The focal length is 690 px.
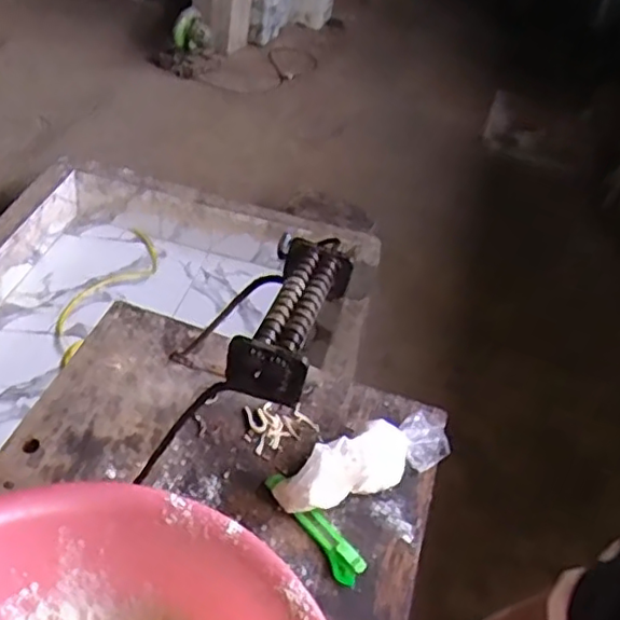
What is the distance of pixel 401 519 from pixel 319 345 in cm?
132.4

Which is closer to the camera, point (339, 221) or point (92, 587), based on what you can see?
point (92, 587)

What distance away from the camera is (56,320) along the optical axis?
6.780 feet

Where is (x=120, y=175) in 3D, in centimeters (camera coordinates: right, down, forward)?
(-62.8, -44.6, 227.9)

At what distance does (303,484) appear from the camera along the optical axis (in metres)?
0.709

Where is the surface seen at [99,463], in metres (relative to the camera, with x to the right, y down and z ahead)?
(-0.236, 0.172, 0.767)

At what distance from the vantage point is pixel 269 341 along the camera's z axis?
1.959 ft

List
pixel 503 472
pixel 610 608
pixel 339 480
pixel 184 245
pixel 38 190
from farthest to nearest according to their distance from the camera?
pixel 184 245, pixel 38 190, pixel 503 472, pixel 339 480, pixel 610 608

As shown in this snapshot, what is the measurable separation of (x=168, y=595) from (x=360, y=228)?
1.912 m

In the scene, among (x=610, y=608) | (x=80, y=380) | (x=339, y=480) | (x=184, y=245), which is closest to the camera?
(x=610, y=608)

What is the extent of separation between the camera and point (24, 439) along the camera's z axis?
0.775 m

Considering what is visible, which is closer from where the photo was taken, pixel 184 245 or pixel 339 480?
pixel 339 480

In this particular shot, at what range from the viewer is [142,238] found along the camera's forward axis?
2.395 m

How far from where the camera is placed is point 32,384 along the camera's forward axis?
184.2cm

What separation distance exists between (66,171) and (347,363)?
116.2 centimetres

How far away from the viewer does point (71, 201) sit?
2.323 meters

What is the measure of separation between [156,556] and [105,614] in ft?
0.271

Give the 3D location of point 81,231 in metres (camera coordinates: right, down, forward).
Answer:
(-0.793, -0.273, 2.385)

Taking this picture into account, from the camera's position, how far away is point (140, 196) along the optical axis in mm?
2306

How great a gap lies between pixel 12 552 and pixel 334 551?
0.317m

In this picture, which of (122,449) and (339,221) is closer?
(122,449)

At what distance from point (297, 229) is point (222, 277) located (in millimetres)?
299

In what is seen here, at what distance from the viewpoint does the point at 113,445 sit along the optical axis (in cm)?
78.4
